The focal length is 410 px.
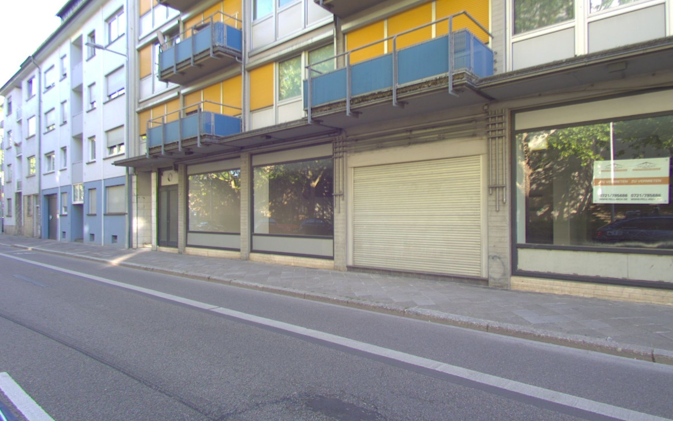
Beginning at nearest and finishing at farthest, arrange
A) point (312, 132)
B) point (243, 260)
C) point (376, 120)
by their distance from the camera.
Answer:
1. point (376, 120)
2. point (312, 132)
3. point (243, 260)

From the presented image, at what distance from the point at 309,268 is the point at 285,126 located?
3721 millimetres

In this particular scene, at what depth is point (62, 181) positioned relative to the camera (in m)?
25.2

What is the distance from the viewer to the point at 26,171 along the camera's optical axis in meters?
30.9

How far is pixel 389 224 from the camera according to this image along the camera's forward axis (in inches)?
382

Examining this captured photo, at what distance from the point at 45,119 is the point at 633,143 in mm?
33202

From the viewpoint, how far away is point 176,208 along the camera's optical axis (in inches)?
632

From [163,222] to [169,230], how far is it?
60 centimetres

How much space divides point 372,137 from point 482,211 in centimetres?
318

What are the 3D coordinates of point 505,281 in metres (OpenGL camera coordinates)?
(3.21, -1.31, -7.91)

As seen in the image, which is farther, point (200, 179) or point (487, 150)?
point (200, 179)

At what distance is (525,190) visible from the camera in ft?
27.4

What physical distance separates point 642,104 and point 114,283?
1120cm

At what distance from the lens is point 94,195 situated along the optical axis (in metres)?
21.8

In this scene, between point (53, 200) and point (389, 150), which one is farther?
point (53, 200)

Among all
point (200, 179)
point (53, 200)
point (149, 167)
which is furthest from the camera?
point (53, 200)

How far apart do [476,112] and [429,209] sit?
2175mm

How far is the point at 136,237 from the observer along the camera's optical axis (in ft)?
59.7

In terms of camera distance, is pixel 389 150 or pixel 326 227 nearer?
pixel 389 150

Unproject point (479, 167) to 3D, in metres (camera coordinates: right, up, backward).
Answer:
(2.87, 0.83, -8.31)

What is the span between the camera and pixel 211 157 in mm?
14212

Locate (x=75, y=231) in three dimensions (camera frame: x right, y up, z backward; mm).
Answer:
(-15745, -1218, -24450)

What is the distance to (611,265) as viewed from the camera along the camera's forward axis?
6917 mm
